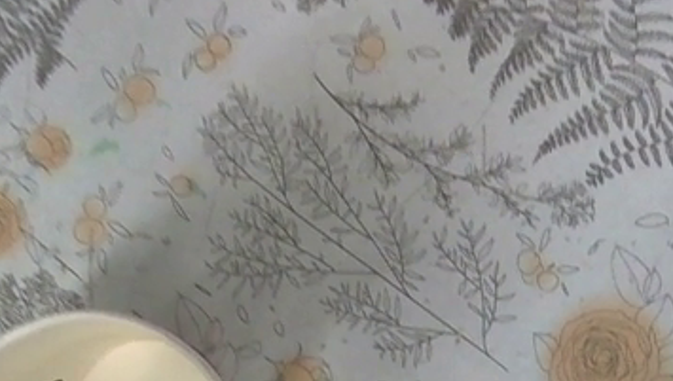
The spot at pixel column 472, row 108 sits 34.1 cm from the camera.
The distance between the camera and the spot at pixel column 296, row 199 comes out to 33.3 cm.
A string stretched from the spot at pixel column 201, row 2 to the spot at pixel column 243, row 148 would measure 6.2 cm.
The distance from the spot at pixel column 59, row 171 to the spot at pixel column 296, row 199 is 9.8 cm.
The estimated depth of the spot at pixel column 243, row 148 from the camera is 33.4 cm.
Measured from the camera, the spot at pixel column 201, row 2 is 34.0 cm away.
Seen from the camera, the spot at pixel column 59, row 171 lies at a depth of 32.9 cm.
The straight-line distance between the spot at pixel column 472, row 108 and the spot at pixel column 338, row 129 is 5.3 cm.
